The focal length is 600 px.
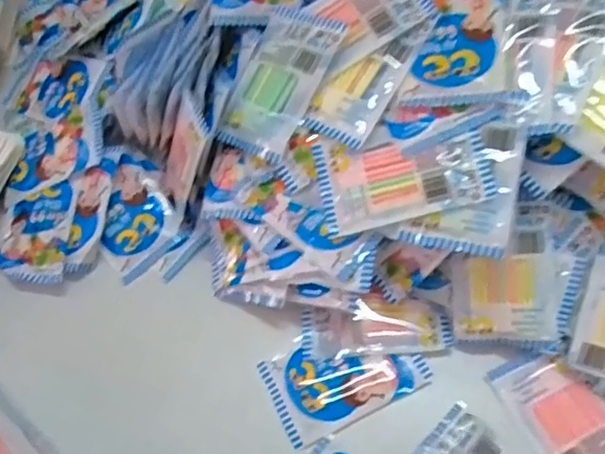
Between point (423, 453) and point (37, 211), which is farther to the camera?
point (37, 211)

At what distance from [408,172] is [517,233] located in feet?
0.297

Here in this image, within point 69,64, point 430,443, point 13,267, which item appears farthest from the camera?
point 69,64

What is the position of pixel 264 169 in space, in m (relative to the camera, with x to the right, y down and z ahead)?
(-0.026, -0.039, 0.410)

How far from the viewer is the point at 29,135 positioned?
50.2cm

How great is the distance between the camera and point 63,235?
17.85 inches

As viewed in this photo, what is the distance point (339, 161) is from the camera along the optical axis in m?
0.388

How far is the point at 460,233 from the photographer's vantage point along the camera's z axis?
36.0 centimetres

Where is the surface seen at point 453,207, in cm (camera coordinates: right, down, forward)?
(9.1, -1.2, 36.1)

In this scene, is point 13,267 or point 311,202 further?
point 13,267

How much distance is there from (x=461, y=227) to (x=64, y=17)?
1.376 ft

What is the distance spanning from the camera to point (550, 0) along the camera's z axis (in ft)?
1.229

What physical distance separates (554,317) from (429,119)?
0.154 m

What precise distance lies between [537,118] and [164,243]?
0.276 m

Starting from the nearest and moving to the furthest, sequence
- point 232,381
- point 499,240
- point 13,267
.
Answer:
1. point 499,240
2. point 13,267
3. point 232,381

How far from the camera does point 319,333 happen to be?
42.3cm

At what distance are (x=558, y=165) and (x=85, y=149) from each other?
34.4cm

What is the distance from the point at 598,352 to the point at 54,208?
1.309ft

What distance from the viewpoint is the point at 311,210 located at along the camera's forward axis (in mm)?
393

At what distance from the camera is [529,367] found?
1.329 ft

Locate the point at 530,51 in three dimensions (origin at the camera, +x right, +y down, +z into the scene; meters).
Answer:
(0.140, -0.108, 0.370)

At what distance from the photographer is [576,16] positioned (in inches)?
14.49

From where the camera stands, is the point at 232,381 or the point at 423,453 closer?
the point at 423,453
